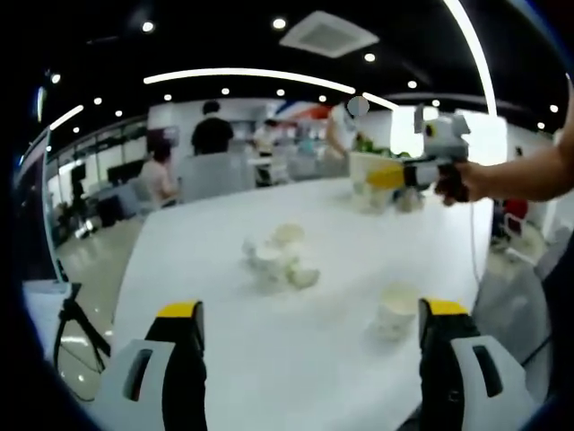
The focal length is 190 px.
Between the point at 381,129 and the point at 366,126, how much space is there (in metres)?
0.602

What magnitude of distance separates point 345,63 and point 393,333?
4426mm

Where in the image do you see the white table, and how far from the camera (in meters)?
[206,295], 0.344 meters

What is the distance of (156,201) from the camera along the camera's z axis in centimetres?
156.4

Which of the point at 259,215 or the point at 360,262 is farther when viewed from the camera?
the point at 259,215

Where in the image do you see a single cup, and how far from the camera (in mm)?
[394, 311], 228 mm

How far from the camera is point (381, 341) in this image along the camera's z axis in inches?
9.96

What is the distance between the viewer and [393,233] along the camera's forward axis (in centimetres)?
61.9

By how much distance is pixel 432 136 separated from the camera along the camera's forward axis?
22.7cm

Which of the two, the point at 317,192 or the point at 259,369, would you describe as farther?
the point at 317,192

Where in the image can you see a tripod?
[71, 310]

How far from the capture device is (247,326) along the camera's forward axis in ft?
0.941

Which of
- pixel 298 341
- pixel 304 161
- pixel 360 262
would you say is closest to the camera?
pixel 298 341

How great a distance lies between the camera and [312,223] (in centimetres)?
70.1

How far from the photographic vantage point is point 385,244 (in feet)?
1.799

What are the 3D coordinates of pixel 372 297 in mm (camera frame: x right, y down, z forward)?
(134, 156, 352)

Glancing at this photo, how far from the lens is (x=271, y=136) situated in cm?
449.3

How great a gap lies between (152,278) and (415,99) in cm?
610.1

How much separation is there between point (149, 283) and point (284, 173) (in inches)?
98.93

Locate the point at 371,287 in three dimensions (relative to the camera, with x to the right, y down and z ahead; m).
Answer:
(0.141, 0.144, 0.380)
